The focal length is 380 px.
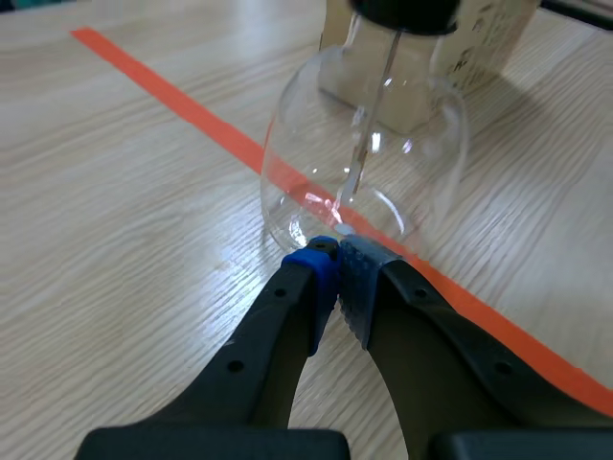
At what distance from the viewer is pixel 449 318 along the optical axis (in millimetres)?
80

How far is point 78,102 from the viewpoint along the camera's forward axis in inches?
10.60

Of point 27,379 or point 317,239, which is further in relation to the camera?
point 27,379

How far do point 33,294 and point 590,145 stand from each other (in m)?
0.399

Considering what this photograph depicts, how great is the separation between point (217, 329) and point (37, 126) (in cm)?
19.5

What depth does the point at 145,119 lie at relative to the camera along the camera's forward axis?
26.4cm

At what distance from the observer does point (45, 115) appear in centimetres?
25.5

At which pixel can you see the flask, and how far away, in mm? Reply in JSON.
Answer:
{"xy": [363, 157], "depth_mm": 153}

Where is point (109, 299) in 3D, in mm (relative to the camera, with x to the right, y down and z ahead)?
(-93, 29, 174)

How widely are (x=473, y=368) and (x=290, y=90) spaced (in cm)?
13.4

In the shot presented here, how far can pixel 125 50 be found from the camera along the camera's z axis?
32.5 centimetres

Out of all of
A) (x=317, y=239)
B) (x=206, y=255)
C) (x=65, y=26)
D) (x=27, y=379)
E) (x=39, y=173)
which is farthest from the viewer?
(x=65, y=26)

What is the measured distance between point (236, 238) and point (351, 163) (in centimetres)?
8.2

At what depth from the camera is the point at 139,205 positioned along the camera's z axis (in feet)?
0.698

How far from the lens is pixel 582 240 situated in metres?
0.236

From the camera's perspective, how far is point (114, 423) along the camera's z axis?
0.468 ft

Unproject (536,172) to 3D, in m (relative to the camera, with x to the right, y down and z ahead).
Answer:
(0.168, -0.049, 0.276)

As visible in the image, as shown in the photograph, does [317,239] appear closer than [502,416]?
No
